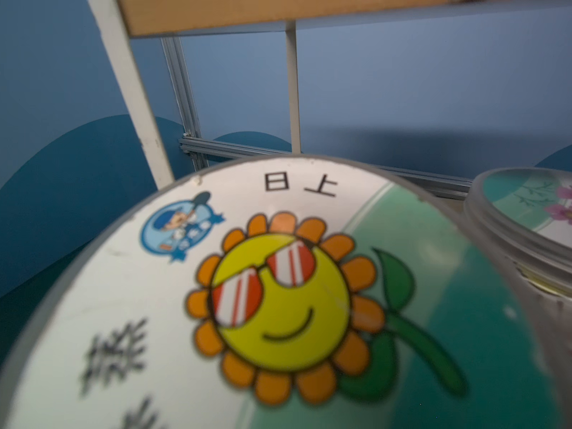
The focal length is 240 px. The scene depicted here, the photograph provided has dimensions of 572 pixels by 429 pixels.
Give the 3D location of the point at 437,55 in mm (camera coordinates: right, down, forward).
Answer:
(250, -245, 393)

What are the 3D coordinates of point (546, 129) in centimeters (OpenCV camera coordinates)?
(40.6, -12.3, 37.8)

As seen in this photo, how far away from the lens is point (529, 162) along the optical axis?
0.406 metres

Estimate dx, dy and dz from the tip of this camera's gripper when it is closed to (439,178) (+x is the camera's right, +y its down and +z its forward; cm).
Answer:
(29.4, -11.1, 36.5)

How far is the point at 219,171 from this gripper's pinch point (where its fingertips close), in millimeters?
72

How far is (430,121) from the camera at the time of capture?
0.441 metres

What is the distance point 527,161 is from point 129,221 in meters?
0.567

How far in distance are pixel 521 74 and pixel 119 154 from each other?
2.512 ft

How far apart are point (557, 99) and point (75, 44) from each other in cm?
81.7

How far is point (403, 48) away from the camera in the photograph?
1.341 feet

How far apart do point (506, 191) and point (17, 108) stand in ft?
2.114

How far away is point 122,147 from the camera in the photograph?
0.548 meters

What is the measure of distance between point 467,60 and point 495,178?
1.156 ft

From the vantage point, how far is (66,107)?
1.450 feet

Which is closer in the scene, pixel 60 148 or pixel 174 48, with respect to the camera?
pixel 60 148

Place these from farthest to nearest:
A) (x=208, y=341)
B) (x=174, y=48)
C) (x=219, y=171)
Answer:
(x=174, y=48), (x=219, y=171), (x=208, y=341)

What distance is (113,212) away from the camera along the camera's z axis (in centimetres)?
55.3

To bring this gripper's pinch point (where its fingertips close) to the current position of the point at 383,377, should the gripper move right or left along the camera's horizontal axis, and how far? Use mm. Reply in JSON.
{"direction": "right", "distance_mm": 20}

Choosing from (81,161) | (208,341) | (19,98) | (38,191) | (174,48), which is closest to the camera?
(208,341)

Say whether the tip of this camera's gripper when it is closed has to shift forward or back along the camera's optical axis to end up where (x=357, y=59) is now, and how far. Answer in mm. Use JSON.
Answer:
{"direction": "forward", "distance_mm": 350}

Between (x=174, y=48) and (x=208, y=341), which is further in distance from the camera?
(x=174, y=48)

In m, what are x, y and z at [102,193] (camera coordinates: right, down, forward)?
(-0.411, -0.044, 0.527)

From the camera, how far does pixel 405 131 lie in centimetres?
46.7

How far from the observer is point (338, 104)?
0.500 meters

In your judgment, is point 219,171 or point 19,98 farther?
point 19,98

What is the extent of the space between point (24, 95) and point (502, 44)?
2.520 feet

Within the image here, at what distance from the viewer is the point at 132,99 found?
9.8 cm
